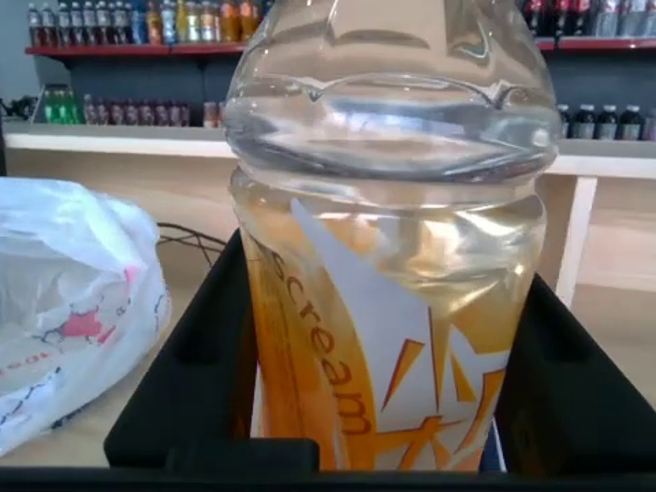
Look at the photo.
[request] distance camera point [211, 248]
1: 2 ft
2: 5 ft
3: 22 ft
4: 10 ft
[reply] 1
[request] distance camera point [182, 119]
1: 6 ft
2: 10 ft
3: 4 ft
[reply] 1
[request] distance camera point [204, 82]
1: 3 ft
2: 2 ft
3: 7 ft
[reply] 3
[request] distance camera point [185, 94]
1: 14 ft
2: 3 ft
3: 7 ft
4: 2 ft
[reply] 3
